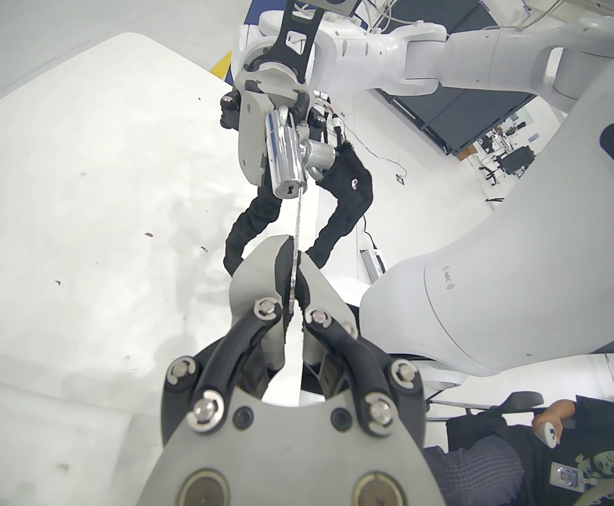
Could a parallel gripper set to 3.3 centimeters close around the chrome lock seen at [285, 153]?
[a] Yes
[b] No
a
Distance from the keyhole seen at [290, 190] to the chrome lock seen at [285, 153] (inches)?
0.8 inches
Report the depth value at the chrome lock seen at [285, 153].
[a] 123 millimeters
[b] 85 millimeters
a
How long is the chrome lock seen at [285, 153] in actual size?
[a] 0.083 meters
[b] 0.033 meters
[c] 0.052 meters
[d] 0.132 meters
c
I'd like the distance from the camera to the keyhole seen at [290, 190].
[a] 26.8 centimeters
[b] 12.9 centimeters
b
